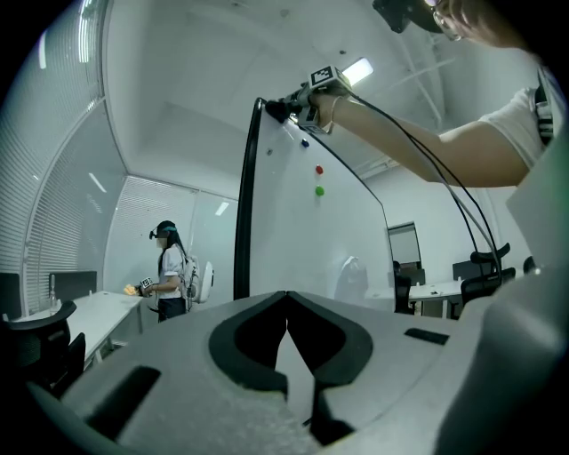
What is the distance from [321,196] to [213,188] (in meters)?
2.152

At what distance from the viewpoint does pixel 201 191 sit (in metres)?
1.857

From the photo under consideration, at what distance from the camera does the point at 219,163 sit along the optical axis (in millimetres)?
2042

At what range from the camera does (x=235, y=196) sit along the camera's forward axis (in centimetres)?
220.1

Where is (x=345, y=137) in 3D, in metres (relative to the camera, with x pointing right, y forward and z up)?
(1.216, 2.264, 1.860)

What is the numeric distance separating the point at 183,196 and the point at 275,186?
2.126 metres

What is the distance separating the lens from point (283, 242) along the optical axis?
0.734 feet

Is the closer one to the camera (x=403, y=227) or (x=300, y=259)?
(x=300, y=259)

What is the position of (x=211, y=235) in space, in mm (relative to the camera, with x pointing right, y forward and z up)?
(-1128, 1885, -93)

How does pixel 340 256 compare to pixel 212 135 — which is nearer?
pixel 340 256

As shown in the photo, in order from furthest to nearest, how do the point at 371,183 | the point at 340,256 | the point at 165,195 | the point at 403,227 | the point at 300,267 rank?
the point at 371,183 → the point at 403,227 → the point at 165,195 → the point at 340,256 → the point at 300,267

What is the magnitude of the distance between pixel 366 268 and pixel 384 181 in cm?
256.8

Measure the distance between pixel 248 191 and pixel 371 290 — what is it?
1.763 ft

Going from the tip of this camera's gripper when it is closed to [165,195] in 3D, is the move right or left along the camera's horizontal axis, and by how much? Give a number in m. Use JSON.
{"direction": "left", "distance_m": 1.735}

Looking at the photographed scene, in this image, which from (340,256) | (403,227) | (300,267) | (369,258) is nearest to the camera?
(300,267)

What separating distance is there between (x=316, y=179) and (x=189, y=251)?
1.997 meters

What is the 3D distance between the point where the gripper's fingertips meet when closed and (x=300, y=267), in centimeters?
12.8

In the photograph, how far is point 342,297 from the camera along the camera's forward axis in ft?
0.972

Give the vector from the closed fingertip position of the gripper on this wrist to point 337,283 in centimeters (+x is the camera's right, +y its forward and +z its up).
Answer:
(11.7, 18.5, -7.9)

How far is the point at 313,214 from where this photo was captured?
296 mm

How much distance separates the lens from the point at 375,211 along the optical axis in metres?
0.754

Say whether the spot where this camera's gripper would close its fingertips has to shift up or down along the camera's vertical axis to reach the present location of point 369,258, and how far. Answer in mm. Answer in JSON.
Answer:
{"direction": "down", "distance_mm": 64}

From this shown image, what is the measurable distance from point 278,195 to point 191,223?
2.017m

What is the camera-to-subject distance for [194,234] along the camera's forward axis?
173.4cm

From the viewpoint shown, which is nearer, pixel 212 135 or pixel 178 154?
pixel 178 154

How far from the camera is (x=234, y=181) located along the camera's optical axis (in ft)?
7.244

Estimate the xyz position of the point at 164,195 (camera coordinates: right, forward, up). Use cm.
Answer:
(-174.9, 151.4, 47.8)
